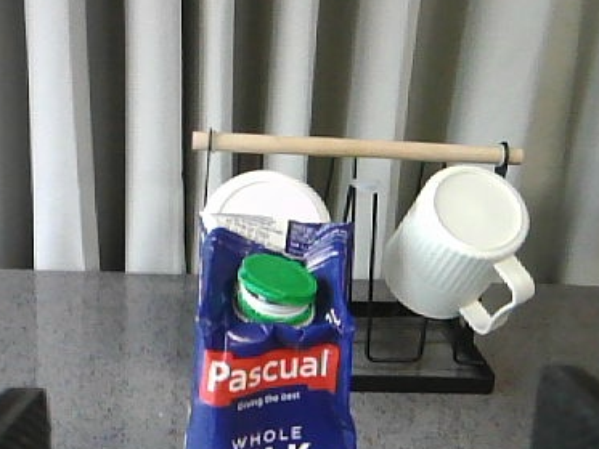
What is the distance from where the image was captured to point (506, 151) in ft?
1.922

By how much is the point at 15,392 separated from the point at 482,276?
0.456 metres

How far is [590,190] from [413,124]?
193 mm

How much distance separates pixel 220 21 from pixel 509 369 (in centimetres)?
37.7

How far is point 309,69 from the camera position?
0.704 metres

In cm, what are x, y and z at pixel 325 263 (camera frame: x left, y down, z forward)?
(-1.0, 1.6, 31.3)

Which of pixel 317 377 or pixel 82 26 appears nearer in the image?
pixel 317 377

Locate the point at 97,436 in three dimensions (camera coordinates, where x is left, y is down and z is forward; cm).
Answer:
(13.0, 13.7, 51.3)

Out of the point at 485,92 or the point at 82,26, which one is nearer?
the point at 82,26

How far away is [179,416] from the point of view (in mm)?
542

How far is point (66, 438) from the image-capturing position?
0.510m

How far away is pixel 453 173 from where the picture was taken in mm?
546

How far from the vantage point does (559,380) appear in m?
0.113

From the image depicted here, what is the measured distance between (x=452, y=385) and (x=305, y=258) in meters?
0.310

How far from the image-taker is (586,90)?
0.781 meters

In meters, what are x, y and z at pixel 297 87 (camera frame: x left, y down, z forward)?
(0.001, -0.123, 0.707)

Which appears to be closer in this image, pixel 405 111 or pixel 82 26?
pixel 82 26

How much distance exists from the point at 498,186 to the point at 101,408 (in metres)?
0.312

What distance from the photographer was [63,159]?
0.715 metres

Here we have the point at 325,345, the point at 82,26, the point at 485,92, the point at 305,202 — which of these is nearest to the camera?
the point at 325,345

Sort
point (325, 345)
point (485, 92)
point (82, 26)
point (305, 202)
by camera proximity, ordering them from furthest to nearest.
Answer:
point (485, 92)
point (82, 26)
point (305, 202)
point (325, 345)

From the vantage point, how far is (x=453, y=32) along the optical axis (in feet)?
2.440

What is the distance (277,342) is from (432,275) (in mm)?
283
